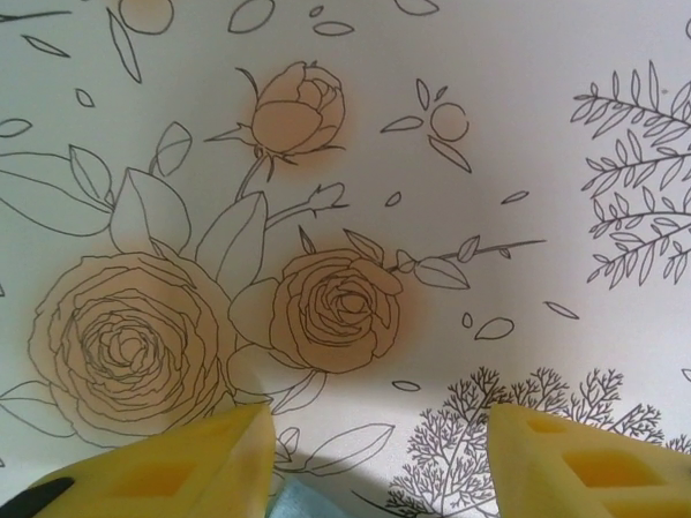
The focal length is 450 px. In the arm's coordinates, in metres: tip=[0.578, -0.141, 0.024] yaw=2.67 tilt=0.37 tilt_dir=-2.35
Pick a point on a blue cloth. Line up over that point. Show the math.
Blue cloth: at (301, 511)
Where the gripper would land: (380, 421)
Error right in the image ≈ -0.017 m
Error up in the image ≈ -0.020 m
Image right, in the arm's axes = (cos(yaw), sin(yaw)) = (cos(2.67), sin(2.67)) = (-0.891, 0.454)
Image up, in the arm's axes = (-sin(yaw), cos(yaw)) = (-0.454, -0.891)
Move = error right * image right + error up * image up = -0.017 * (-0.891, 0.454) + (-0.020) * (-0.454, -0.891) = (0.024, 0.010) m
Goal = tip + move = (0.578, -0.141) + (0.024, 0.010) = (0.602, -0.131) m
Distance to move = sqrt(0.024^2 + 0.010^2) = 0.026 m
Already lined up (within 0.02 m)? 0.026 >= 0.02, so no
